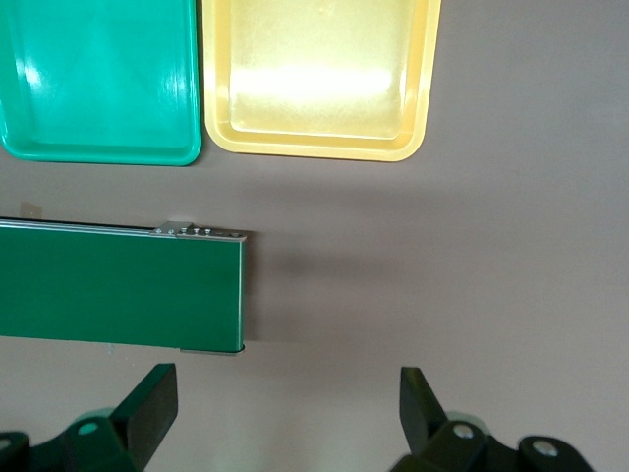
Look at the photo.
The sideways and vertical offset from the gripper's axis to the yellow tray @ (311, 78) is 7 mm right and 220 mm up.
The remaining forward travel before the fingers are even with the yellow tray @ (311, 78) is 332 mm.
